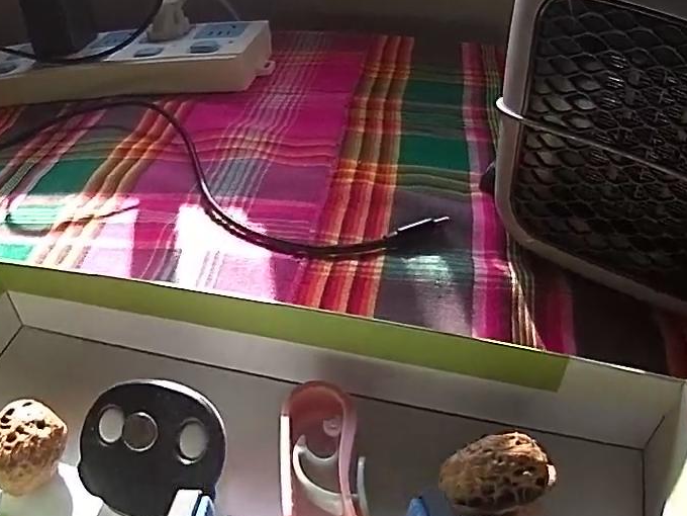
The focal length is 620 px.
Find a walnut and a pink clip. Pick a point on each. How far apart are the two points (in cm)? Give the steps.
Walnut: pixel (19, 451), depth ≈ 16.8 cm
Pink clip: pixel (322, 475), depth ≈ 17.1 cm
Difference in the image plane ≈ 8.9 cm
Depth difference = 17.1 - 16.8 = 0.3 cm
Straight-line distance = √(difference in the image plane² + depth difference²) = √(8.9² + 0.3²) = 8.9 cm
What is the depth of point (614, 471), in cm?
17.4
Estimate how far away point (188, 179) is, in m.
0.300
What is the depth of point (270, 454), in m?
0.190
